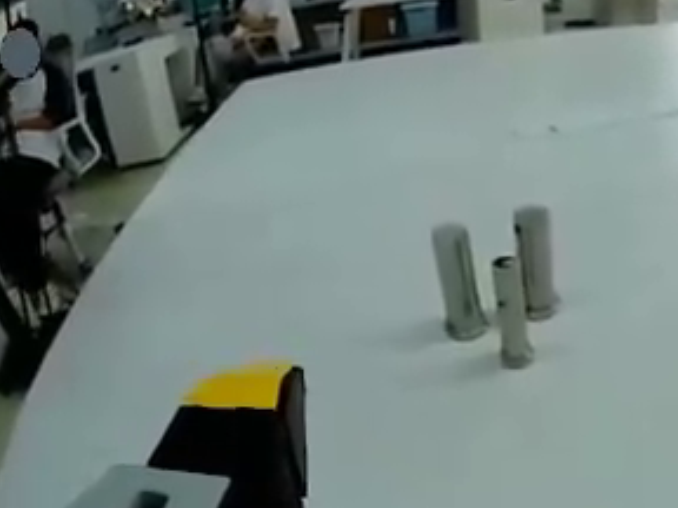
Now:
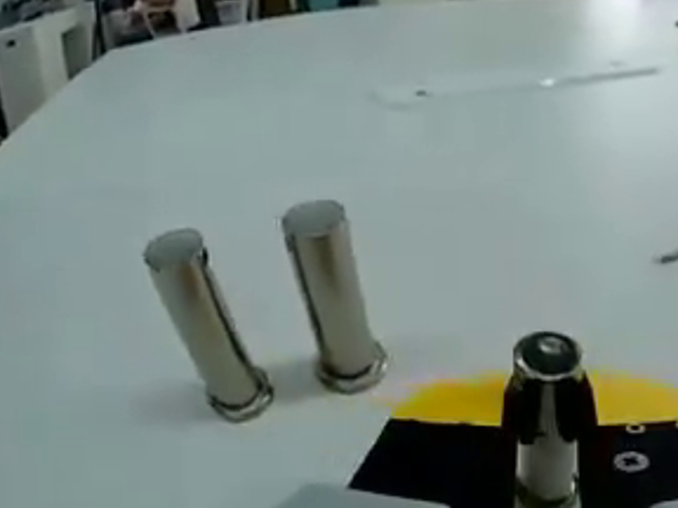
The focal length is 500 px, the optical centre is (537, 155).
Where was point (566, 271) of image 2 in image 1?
[663, 253]
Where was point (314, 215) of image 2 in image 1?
[526, 213]
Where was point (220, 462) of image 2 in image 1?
[452, 363]
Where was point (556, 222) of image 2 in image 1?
[657, 222]
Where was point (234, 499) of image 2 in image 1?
[464, 382]
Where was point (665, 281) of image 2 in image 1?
out of view
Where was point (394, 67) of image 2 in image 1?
[521, 103]
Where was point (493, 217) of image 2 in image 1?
[614, 219]
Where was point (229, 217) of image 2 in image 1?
[422, 221]
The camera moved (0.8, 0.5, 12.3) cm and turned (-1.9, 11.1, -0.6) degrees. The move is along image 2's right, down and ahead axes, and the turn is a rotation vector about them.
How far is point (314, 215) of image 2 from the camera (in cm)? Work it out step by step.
In image 1: (526, 213)
Lens distortion: too large to triangulate
Estimated depth ≈ 13.3 cm
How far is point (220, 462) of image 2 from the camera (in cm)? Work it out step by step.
In image 1: (452, 363)
Lens distortion: too large to triangulate
Estimated depth ≈ 11.2 cm
